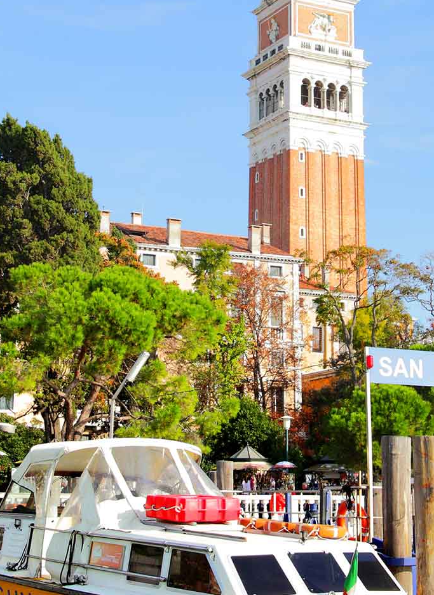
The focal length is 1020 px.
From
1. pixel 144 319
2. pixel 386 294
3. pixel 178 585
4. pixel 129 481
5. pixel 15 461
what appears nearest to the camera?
pixel 178 585

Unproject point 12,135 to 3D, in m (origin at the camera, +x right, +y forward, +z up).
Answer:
(-8.58, 43.06, 6.78)

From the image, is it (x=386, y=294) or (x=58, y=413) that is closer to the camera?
(x=58, y=413)

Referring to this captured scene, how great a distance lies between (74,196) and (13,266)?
13.9 feet

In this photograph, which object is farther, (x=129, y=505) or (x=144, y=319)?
(x=144, y=319)

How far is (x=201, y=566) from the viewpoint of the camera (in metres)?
14.0

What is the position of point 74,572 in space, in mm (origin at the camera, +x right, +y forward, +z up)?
(-2198, 15872, -4245)

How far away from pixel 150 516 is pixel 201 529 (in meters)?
0.93

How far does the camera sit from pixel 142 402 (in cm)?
3294

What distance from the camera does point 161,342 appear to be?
3473cm

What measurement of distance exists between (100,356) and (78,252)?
39.8 ft

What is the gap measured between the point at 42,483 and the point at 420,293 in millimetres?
35178

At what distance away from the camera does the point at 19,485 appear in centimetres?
1803

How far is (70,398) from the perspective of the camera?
3251 cm

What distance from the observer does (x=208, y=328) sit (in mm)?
33296

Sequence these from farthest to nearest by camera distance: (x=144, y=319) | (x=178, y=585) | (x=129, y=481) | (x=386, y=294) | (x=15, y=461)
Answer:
1. (x=386, y=294)
2. (x=15, y=461)
3. (x=144, y=319)
4. (x=129, y=481)
5. (x=178, y=585)

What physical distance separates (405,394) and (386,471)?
20.9 m

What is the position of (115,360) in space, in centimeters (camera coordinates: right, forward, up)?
(-306, 3103, -189)

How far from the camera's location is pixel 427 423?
3578 cm

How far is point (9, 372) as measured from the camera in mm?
30354

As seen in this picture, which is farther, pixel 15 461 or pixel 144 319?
pixel 15 461

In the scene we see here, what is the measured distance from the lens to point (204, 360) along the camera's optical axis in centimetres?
4750

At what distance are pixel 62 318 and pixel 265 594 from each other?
59.2 feet
